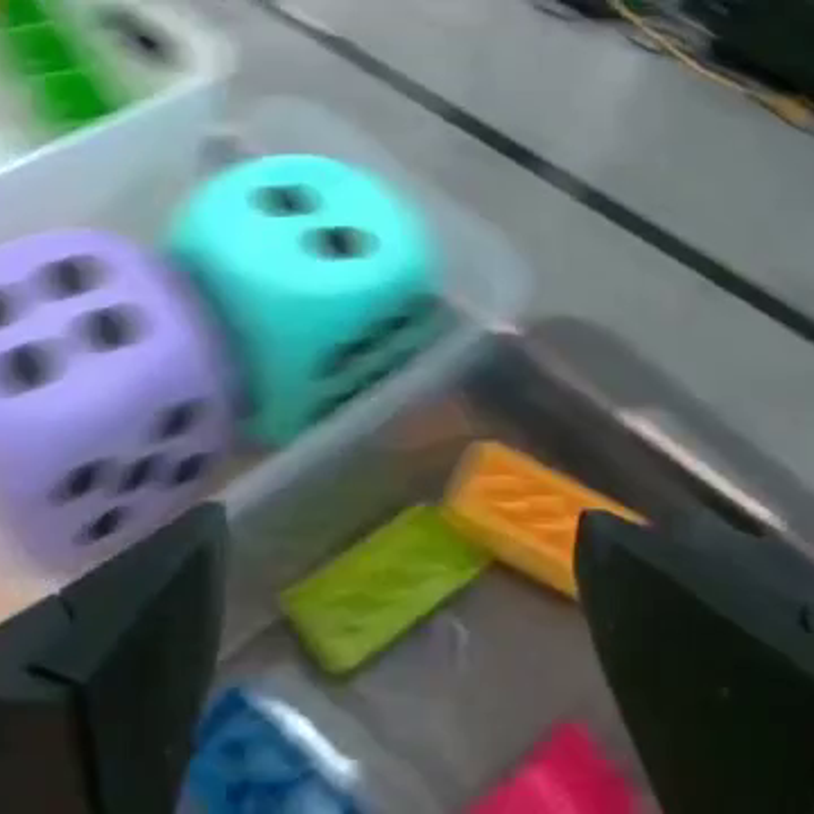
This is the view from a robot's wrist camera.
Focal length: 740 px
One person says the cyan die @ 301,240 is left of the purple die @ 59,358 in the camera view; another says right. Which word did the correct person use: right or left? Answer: right
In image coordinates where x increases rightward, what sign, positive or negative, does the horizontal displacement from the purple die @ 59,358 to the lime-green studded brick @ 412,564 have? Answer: positive
